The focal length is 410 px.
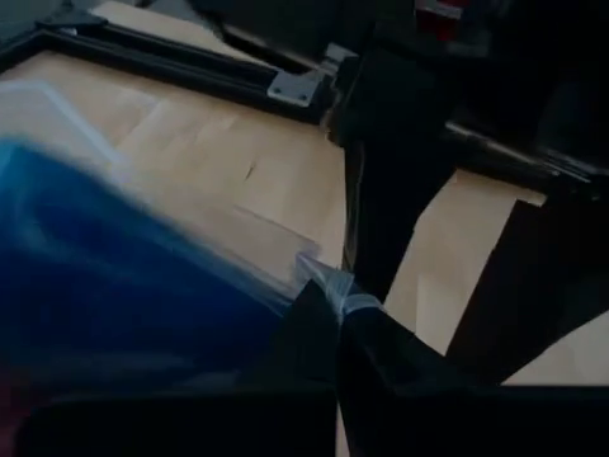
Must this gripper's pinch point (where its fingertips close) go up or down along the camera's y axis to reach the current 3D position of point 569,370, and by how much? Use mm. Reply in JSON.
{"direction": "down", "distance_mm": 92}

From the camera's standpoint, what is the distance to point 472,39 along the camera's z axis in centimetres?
11.2

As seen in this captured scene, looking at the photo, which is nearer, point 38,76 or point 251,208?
point 251,208

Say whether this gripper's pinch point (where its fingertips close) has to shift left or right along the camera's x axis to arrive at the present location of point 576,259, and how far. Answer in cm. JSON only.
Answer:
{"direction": "right", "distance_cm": 7.2}

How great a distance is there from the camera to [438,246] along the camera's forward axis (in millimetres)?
389

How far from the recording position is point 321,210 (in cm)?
39.0

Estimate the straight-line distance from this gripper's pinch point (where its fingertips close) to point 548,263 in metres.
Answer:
0.068

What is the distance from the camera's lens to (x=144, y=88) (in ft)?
1.546

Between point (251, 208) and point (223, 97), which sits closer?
point (251, 208)

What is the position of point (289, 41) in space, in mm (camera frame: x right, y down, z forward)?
(-4, -47, 103)

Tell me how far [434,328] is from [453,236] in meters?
0.113

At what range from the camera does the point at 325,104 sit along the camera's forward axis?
47.7 cm

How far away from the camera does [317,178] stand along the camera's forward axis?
0.420m

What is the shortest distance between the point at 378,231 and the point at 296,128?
1.214 ft

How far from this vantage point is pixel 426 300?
34.4 centimetres

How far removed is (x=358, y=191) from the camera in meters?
0.118

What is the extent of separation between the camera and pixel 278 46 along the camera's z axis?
10.3 centimetres

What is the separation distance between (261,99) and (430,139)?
1.274ft

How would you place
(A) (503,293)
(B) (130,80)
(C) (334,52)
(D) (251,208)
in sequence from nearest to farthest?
(C) (334,52)
(A) (503,293)
(D) (251,208)
(B) (130,80)

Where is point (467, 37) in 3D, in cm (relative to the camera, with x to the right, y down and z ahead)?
(4.5, -5.2, 11.3)

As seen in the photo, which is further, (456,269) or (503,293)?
(456,269)

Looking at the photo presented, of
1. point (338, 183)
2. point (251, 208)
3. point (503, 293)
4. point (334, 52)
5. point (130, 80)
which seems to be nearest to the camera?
point (334, 52)

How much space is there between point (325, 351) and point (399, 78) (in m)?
0.078

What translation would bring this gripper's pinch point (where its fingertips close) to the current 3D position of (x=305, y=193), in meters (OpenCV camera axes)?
(-0.008, -0.054, 0.292)

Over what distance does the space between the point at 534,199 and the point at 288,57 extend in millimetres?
454

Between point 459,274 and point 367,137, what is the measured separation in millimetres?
291

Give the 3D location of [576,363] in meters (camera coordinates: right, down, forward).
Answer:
(0.217, 0.108, 0.328)
